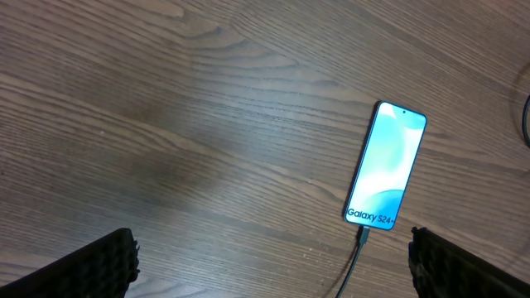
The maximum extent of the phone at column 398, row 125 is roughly fifteen centimetres.
